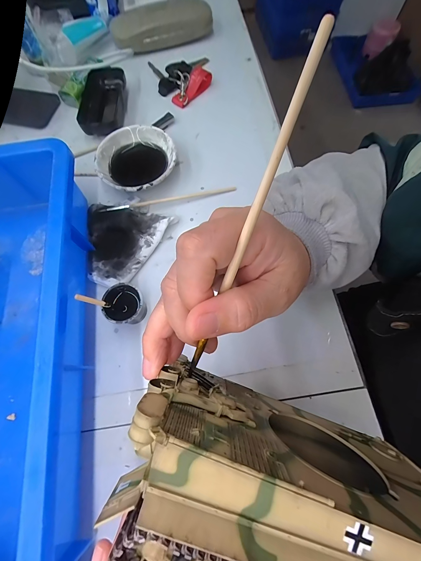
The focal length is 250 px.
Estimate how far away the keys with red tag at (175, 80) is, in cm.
36.4
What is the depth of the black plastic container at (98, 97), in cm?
34.3
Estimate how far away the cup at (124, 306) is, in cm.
24.1
